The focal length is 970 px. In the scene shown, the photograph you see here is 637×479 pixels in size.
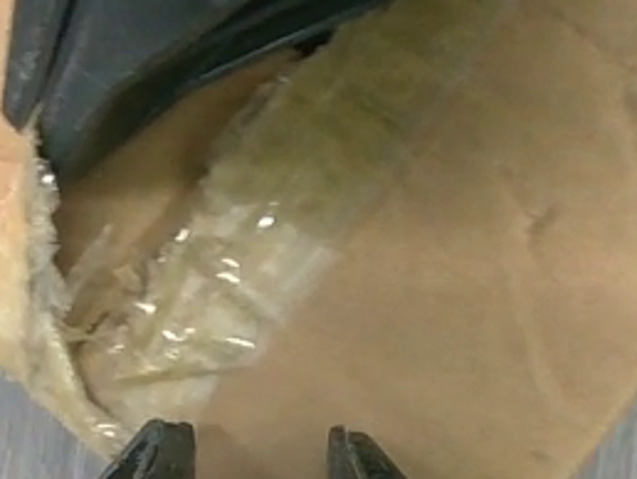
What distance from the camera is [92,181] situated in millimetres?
171

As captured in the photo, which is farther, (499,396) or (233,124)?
(233,124)

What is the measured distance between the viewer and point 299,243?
0.17m

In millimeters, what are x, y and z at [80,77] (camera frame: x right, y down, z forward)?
(-35, -23, 142)

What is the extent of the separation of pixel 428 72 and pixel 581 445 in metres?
0.07

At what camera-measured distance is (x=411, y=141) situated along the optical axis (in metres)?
0.17

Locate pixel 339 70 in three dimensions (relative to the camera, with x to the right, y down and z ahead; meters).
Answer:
(0.004, -0.029, 0.171)

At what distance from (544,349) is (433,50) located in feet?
0.18

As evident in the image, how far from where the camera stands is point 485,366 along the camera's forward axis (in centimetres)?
15.5

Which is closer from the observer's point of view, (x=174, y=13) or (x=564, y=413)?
(x=174, y=13)

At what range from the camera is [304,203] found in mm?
167

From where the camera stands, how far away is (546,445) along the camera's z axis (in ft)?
0.49

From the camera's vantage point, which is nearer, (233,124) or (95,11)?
(95,11)

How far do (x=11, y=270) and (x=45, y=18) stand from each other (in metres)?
0.05

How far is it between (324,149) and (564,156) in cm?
4.0

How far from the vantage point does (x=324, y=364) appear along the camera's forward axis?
16.0 cm

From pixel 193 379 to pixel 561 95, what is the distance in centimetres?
7.7

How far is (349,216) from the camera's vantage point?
16.5cm

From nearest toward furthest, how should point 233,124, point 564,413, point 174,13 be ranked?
point 174,13, point 564,413, point 233,124

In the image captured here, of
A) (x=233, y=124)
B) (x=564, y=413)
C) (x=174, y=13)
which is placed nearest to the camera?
(x=174, y=13)

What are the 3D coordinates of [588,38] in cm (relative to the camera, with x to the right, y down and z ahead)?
(4.4, -3.2, 16.3)

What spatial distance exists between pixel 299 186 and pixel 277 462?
0.154 ft

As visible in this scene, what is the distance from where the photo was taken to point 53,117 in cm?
15.4
